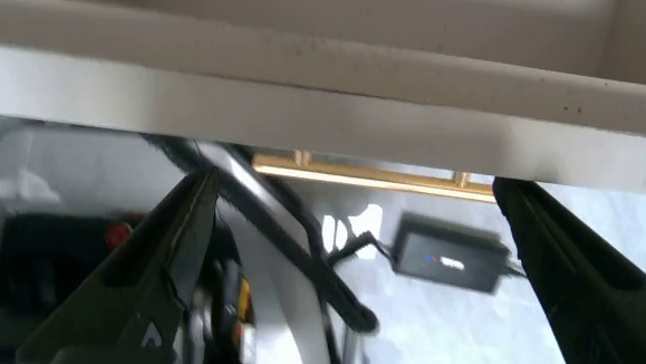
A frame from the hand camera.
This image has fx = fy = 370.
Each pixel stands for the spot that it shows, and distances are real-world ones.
Measure the straight-line distance from the point at (x=99, y=231) to the point at (x=45, y=144).
=> The distance is about 4.4in.
Does the point at (x=111, y=181) or the point at (x=320, y=22) sit farther from the camera?
=> The point at (x=111, y=181) is more distant.
How far is the point at (x=473, y=293) from me, looking through this camera?
=> Approximately 28.9in.
